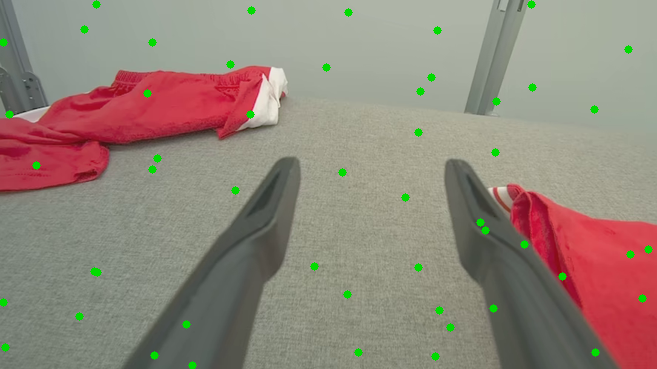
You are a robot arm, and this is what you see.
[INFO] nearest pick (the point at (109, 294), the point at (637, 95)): The point at (109, 294)
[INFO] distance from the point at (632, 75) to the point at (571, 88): 13.5 centimetres
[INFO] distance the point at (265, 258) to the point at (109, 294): 19.4 centimetres
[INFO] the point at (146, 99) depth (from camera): 35.5 centimetres
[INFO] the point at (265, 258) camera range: 8.4 centimetres
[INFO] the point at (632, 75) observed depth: 71.1 centimetres
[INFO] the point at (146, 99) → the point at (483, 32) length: 63.5 centimetres
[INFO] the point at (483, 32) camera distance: 68.8 centimetres
